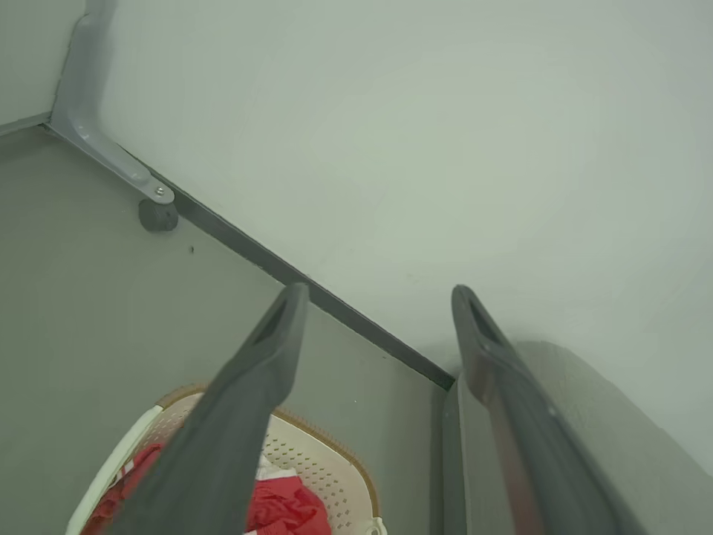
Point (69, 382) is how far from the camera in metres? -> 0.431
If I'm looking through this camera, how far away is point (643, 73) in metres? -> 0.458
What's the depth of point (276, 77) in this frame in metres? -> 0.538
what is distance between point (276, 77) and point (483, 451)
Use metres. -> 0.701
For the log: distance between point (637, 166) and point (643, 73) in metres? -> 0.136
